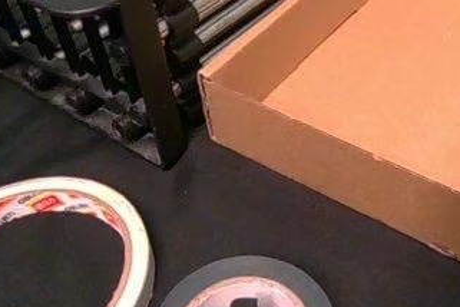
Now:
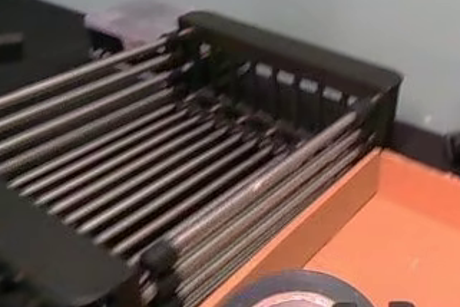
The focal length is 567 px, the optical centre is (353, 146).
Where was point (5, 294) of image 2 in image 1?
[4, 69]
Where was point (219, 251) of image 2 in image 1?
out of view
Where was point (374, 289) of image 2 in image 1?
[410, 54]
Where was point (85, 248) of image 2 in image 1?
out of view
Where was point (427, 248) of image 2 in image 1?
out of view
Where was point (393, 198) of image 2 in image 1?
out of view
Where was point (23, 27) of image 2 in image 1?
out of view
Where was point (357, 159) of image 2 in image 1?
out of view
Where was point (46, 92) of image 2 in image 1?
out of view
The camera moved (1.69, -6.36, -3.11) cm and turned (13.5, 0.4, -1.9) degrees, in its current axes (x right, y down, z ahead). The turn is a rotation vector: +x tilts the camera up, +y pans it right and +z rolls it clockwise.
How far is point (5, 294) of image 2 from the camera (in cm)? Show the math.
Same point in image 1: (4, 69)
Lens distortion: too large to triangulate
Depth ≈ 32.3 cm
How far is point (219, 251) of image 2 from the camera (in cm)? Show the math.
Same point in image 1: out of view, so can't triangulate
Depth ≈ 30.3 cm
